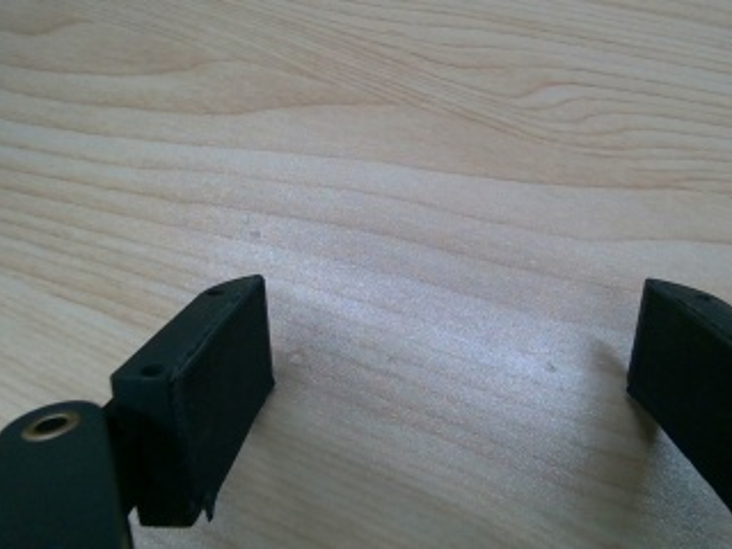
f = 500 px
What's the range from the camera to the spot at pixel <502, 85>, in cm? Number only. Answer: 14.4
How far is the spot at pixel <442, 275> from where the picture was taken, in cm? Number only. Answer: 11.4
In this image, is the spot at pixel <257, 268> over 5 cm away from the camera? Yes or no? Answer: Yes.
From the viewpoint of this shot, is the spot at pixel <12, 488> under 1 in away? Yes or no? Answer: No.
